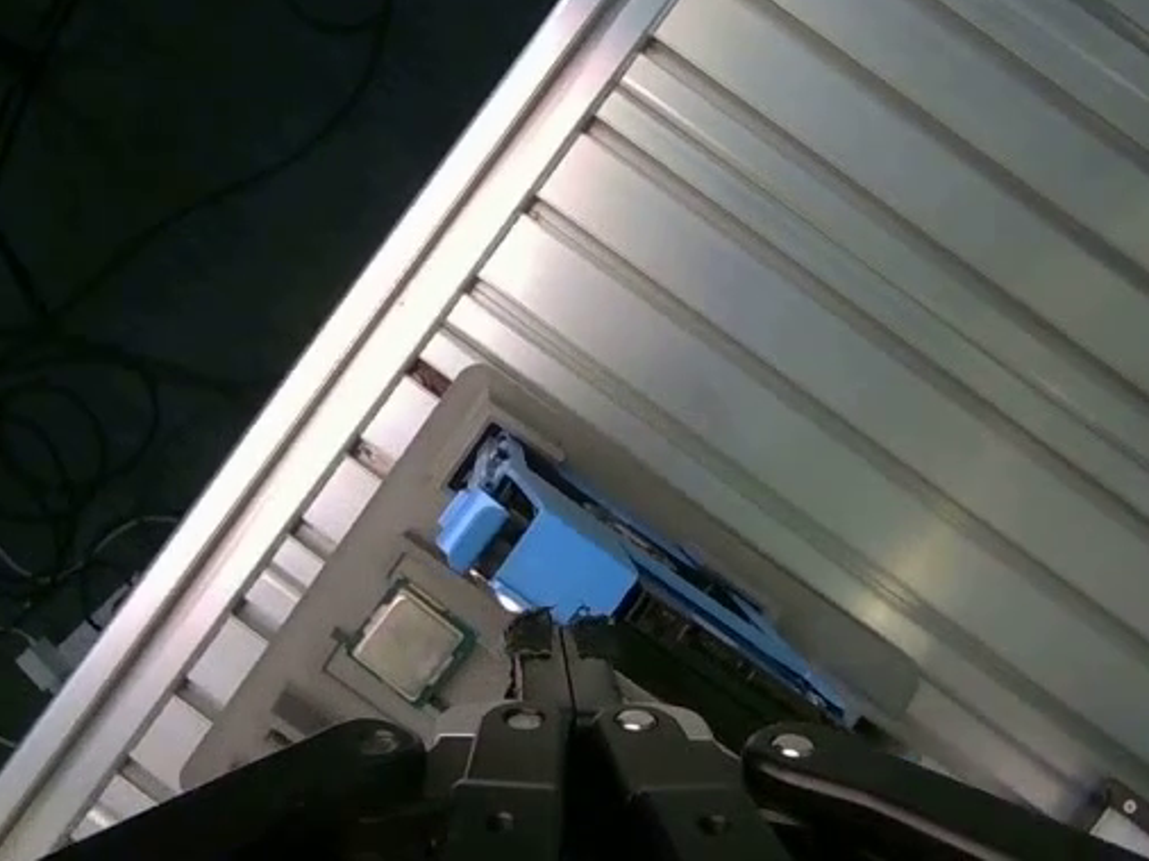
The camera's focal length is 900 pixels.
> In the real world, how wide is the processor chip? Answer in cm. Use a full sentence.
A grasp on the processor chip requires a jaw opening of about 3.5 cm.
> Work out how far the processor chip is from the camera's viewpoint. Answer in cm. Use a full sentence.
The distance between the lens and the processor chip is 33.5 cm.
